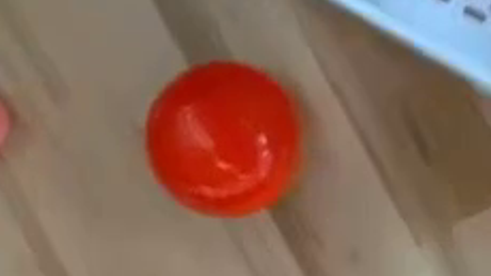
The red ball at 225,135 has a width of 5 cm.
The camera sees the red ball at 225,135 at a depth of 23 cm.
